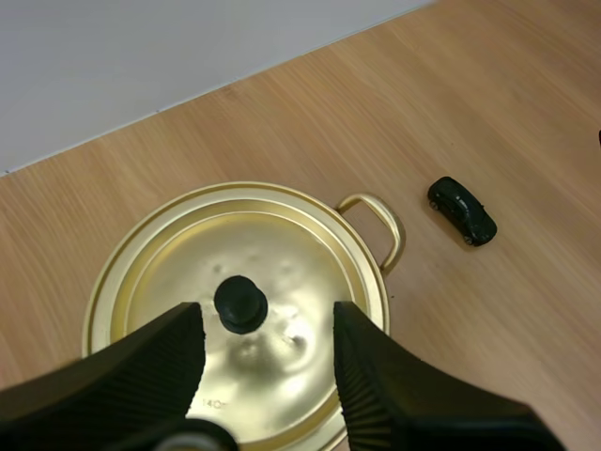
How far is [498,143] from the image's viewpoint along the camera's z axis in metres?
0.374

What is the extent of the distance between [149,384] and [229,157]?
0.280 meters

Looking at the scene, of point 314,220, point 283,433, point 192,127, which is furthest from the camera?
point 192,127

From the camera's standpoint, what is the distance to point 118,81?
309 millimetres

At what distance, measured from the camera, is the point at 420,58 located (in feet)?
1.378

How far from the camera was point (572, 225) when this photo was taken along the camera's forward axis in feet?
1.105

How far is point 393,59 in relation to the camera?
1.365 ft

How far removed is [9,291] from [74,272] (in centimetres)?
4.6

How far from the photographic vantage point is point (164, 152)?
1.118 feet

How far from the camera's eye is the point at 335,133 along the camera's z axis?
364mm

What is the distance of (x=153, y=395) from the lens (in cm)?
8.6

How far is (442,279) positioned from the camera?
0.305 m

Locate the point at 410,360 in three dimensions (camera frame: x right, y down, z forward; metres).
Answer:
(0.022, 0.028, 0.076)

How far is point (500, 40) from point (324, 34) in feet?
0.730

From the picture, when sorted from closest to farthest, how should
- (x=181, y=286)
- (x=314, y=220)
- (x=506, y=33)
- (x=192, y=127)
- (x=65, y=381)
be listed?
(x=65, y=381) < (x=181, y=286) < (x=314, y=220) < (x=192, y=127) < (x=506, y=33)

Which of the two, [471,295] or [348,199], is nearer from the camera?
[348,199]

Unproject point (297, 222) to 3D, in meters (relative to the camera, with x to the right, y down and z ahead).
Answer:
(-0.007, -0.002, 0.244)

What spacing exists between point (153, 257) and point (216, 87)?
0.220 meters

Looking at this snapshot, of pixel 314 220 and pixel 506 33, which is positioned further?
pixel 506 33

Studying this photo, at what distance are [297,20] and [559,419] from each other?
1.349 feet

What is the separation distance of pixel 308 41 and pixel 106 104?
21.7cm

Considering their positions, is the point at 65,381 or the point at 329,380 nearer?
the point at 65,381

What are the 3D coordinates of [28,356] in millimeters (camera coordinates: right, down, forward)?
(-198, 94, 257)
